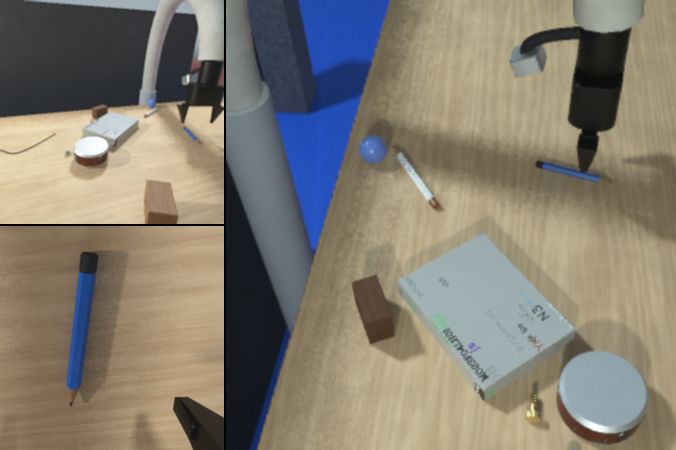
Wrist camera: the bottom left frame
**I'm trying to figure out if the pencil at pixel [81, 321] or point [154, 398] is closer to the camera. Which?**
The pencil at pixel [81, 321]

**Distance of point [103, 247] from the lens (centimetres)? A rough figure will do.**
14 cm

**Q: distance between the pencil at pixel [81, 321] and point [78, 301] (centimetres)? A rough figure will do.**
1 cm

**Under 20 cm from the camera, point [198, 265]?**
Yes

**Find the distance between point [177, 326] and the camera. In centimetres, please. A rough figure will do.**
17 cm

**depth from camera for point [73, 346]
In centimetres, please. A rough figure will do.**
16 cm

